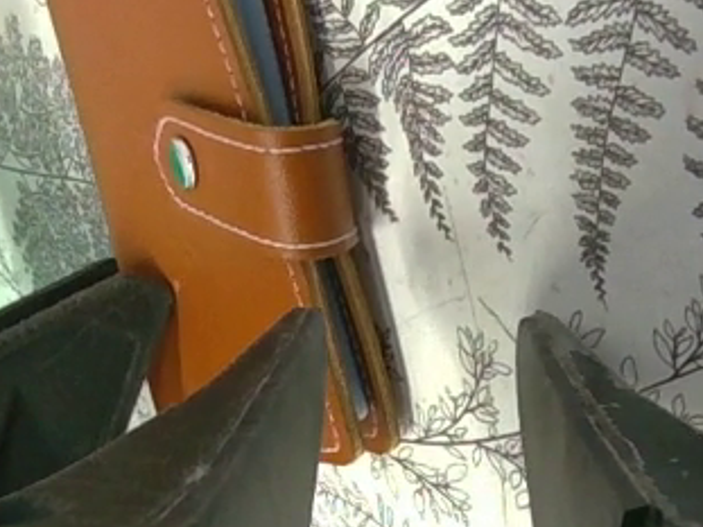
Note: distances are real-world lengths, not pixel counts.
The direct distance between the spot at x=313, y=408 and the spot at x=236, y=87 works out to six centimetres.
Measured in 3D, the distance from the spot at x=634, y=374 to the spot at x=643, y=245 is two centimetres.
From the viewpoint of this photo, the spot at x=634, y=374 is fourteen centimetres away.
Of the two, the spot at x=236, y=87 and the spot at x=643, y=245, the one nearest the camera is the spot at x=643, y=245.
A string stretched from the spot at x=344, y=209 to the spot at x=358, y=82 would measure two centimetres.
